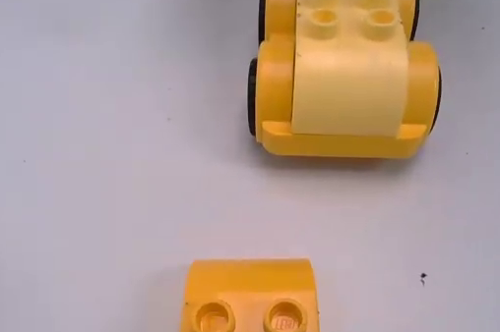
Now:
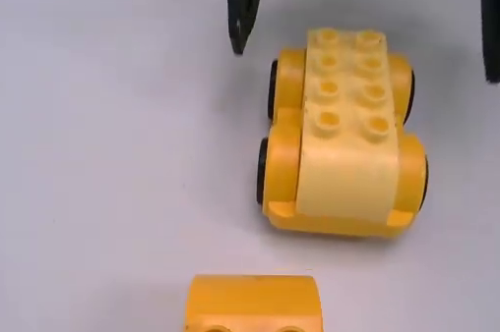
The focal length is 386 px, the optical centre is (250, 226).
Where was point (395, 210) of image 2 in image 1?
[405, 125]
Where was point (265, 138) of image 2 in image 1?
[254, 58]
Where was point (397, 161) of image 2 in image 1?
[405, 61]
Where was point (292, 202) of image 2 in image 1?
[288, 122]
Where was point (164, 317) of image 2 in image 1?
[150, 259]
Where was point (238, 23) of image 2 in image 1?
moved
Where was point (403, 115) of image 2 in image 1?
[409, 29]
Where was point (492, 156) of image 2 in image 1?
out of view
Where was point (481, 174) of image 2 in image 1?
out of view
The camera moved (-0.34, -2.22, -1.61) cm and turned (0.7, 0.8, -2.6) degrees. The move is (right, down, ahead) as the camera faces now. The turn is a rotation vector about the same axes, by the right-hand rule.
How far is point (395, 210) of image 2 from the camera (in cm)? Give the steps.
In image 1: (405, 125)
Lens distortion: small
Without the rotation = (405, 125) rotated by (-0.7, -0.8, 2.6) degrees = (403, 138)
Shift in y = 138 - 210 = -72 px
Pixels from centre = 138 - 226 = -88 px
Depth = (focal length · move down - pixels from centre · move ahead) / shift = (386 · (-2.22) - (-88) · (-1.61)) / (-72) = (-856.92 - 141.68) / (-72) = -998.6 / (-72) = 13.9 cm
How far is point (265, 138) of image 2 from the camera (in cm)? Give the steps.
In image 1: (254, 58)
Lens distortion: small
Without the rotation = (254, 58) rotated by (-0.7, -0.8, 2.6) degrees = (256, 64)
Shift in y = 64 - 138 = -74 px
Pixels from centre = 64 - 226 = -162 px
Depth = (focal length · move down - pixels from centre · move ahead) / shift = (386 · (-2.22) - (-162) · (-1.61)) / (-74) = (-856.92 - 260.82) / (-74) = -1117.74 / (-74) = 15.1 cm
